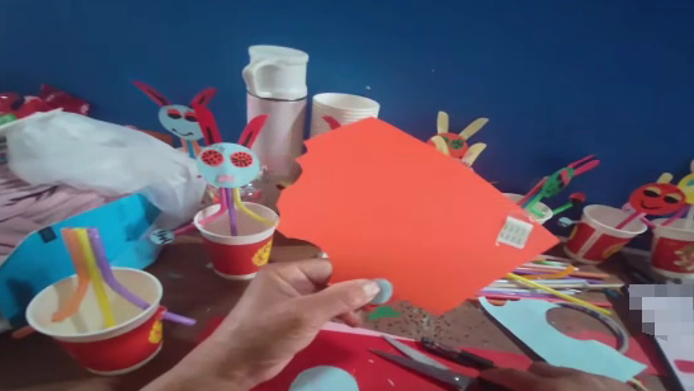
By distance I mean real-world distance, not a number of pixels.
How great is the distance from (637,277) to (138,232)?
1.908 ft

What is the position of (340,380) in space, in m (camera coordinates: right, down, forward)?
(-0.005, 0.196, 0.305)

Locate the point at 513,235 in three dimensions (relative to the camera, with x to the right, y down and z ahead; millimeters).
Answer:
(110, 35, 250)

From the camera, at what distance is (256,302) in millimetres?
220

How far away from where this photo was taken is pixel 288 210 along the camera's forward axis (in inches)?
10.80

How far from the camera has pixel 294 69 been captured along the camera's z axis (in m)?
0.429

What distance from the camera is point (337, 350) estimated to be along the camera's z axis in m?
0.333

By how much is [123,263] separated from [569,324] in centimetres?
44.6

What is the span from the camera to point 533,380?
0.833 feet

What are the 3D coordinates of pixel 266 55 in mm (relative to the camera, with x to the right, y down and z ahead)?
(-76, -180, 411)

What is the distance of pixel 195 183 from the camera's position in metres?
0.413

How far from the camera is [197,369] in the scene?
20.0 cm

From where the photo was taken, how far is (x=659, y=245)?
1.509ft

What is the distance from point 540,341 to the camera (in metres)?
0.356
